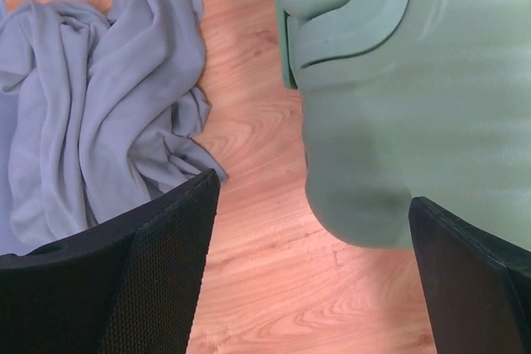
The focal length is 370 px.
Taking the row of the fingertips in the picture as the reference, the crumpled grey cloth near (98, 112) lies above it.
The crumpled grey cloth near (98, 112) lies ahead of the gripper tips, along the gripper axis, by 165 mm.
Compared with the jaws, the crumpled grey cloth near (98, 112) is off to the left.
